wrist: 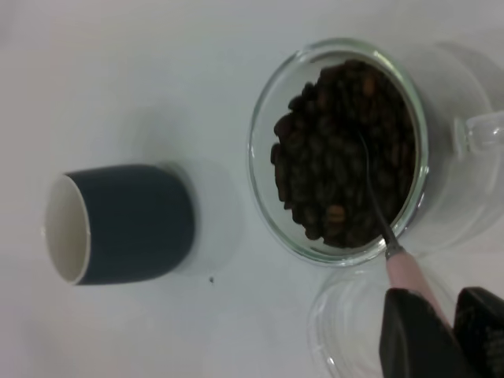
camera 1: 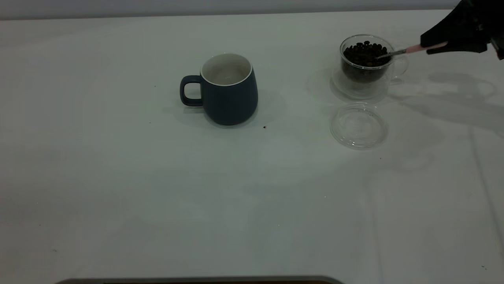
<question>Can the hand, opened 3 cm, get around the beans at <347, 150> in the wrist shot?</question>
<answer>no</answer>
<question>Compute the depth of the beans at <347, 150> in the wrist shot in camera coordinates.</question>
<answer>The z-distance from the camera to the beans at <347, 150> in the wrist shot is 20.0 cm.</answer>
